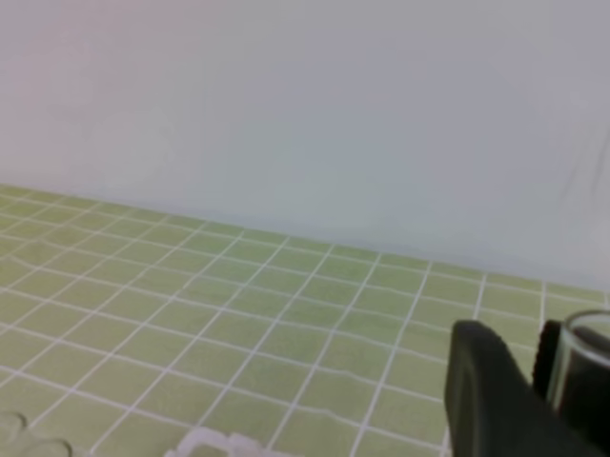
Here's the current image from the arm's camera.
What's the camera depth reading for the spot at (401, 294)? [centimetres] 48.0
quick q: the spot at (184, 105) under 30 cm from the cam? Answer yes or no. no
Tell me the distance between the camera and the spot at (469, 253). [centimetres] 52.1
